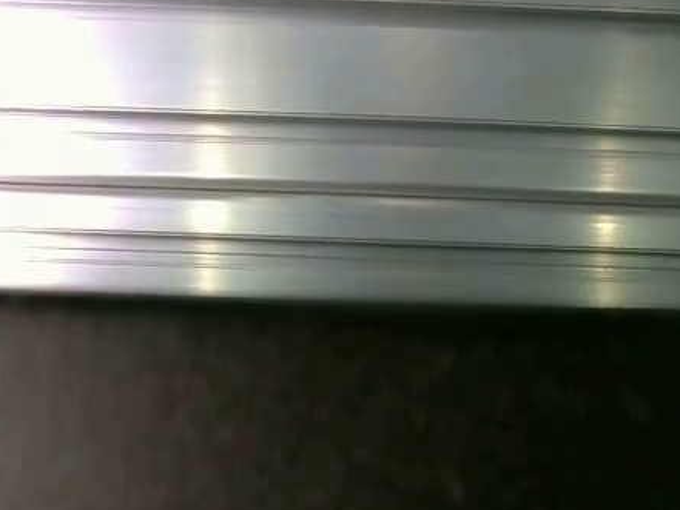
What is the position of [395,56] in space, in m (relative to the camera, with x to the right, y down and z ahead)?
(0.019, -0.066, 0.202)

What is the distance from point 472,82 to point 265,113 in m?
0.070

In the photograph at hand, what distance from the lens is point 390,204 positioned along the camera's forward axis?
0.197m

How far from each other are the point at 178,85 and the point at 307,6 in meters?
0.051

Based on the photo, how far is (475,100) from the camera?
20.0cm

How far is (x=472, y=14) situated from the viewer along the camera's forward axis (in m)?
0.200

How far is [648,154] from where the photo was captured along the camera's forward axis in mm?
193

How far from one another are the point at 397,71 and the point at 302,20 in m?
0.036

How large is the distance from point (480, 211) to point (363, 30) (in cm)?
7.2

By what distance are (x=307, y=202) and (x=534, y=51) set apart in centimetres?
9.1

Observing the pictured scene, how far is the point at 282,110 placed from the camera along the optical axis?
20.5cm

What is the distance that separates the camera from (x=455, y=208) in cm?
19.5

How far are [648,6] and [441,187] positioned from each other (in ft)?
0.304

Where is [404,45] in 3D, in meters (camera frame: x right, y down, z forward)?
(0.022, -0.070, 0.202)

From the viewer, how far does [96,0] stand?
209mm

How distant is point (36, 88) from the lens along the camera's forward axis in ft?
0.693

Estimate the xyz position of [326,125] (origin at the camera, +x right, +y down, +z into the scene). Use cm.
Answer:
(-0.4, -4.3, 20.4)

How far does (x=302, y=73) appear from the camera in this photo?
0.205 meters
